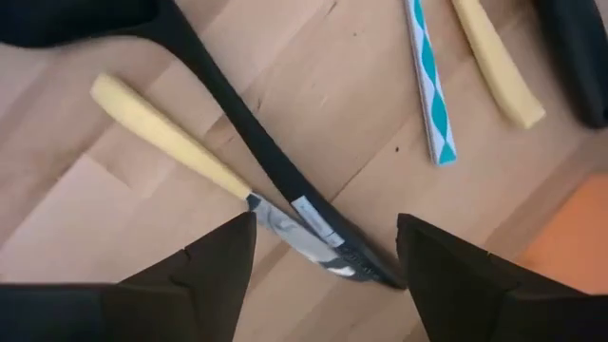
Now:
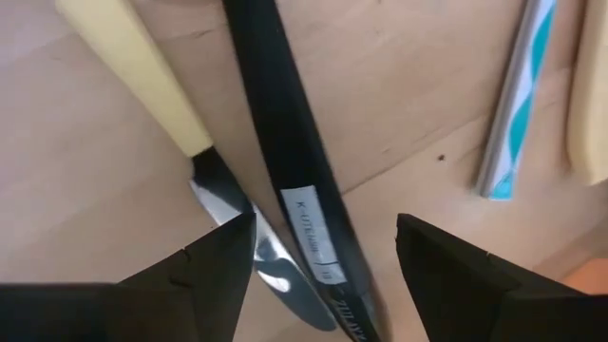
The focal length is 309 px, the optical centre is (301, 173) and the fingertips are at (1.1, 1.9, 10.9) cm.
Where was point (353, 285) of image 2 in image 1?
[350, 242]
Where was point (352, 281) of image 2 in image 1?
[348, 240]
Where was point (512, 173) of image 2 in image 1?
[448, 144]
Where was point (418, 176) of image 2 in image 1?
[385, 165]
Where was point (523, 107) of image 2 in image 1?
[436, 101]
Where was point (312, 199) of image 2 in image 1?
[306, 203]
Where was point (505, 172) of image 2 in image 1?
[443, 145]
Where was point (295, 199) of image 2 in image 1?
[299, 205]
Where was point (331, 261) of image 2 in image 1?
[330, 232]
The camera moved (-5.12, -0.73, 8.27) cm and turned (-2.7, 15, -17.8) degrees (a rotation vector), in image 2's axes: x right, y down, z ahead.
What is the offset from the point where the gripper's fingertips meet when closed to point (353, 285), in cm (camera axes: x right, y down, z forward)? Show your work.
Same point in image 1: (350, 242)
Lens distortion: small
With the camera's turn undone = (350, 242) rotated by (2.7, -15, 17.8) degrees = (249, 226)
Shift in x = 249 - 353 = -104 px
Pixels from centre = 249 - 301 = -52 px
Depth = (focal length * move right - pixels from centre * move ahead) / shift = (309 * (-5.12) - (-52) * 8.27) / (-104) = (-1582.08 - (-430.04)) / (-104) = -1152.04 / (-104) = 11.1 cm
Right of the camera = (x - centre x) * depth / focal length = (353 - 301) * 11.1 / 309 = 1.9 cm
Down from the camera = (y - centre y) * depth / focal length = (285 - 173) * 11.1 / 309 = 4.0 cm
From the fingertips = (right, down, depth) - fingertips = (1.9, 4.0, 11.1) - (1.1, 1.9, 10.9) = (0.8, 2.1, 0.2) cm
Would closing now pinch that exact spot? no
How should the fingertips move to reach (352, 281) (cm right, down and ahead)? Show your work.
Same point in image 1: (348, 240)
Lens distortion: small
With the camera's turn undone = (348, 240) rotated by (2.7, -15, 17.8) degrees = (247, 224)
Shift in x = 247 - 352 = -105 px
Pixels from centre = 247 - 301 = -54 px
Depth = (focal length * move right - pixels from centre * move ahead) / shift = (309 * (-5.12) - (-54) * 8.27) / (-105) = (-1582.08 - (-446.58)) / (-105) = -1135.5 / (-105) = 10.8 cm
Right of the camera = (x - centre x) * depth / focal length = (352 - 301) * 10.8 / 309 = 1.8 cm
Down from the camera = (y - centre y) * depth / focal length = (281 - 173) * 10.8 / 309 = 3.8 cm
From the fingertips = (right, down, depth) - fingertips = (1.8, 3.8, 10.8) - (1.1, 1.9, 10.9) = (0.7, 1.9, -0.1) cm
Would closing now pinch that exact spot? maybe
